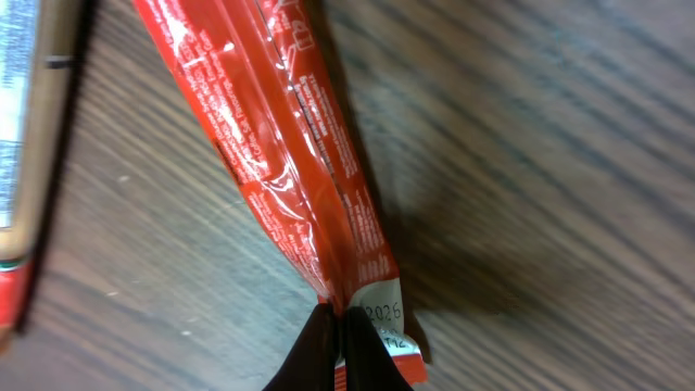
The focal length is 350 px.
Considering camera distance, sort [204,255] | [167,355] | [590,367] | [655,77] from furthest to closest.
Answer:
[167,355] > [204,255] > [590,367] > [655,77]

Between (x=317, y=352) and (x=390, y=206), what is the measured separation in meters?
0.039

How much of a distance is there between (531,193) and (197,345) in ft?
0.401

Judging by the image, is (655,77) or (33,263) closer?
(655,77)

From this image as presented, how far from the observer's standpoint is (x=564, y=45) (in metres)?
0.069

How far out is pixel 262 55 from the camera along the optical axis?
0.076m

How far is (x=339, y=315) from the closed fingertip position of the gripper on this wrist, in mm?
8

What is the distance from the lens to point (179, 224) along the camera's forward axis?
11.1 cm

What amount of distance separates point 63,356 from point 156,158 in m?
0.120

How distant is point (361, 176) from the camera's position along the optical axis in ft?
0.281

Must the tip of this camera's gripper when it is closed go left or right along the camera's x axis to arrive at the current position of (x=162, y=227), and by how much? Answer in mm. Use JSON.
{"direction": "left", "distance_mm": 59}

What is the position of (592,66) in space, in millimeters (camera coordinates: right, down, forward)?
(49, -25, 69)

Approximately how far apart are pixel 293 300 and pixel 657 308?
93 mm

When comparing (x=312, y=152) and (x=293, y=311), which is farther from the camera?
(x=293, y=311)

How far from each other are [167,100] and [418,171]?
71mm

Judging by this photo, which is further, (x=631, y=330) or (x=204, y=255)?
(x=204, y=255)

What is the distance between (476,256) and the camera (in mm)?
88

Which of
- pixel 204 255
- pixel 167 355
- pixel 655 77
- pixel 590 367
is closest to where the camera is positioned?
pixel 655 77

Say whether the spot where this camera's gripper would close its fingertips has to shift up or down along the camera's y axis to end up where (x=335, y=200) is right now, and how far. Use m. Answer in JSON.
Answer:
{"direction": "up", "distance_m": 0.033}

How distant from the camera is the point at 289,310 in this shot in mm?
111

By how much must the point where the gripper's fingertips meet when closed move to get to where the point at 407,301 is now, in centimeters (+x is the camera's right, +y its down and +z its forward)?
(1.8, -0.5, 0.3)

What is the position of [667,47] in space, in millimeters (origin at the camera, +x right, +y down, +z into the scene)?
(60, -27, 65)

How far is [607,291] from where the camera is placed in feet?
0.271

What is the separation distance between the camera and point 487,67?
0.074 meters

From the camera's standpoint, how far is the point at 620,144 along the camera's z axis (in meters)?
0.072

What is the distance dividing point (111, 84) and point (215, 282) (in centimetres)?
6.7

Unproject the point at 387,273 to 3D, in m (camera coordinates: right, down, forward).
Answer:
(0.011, 0.021, 0.092)
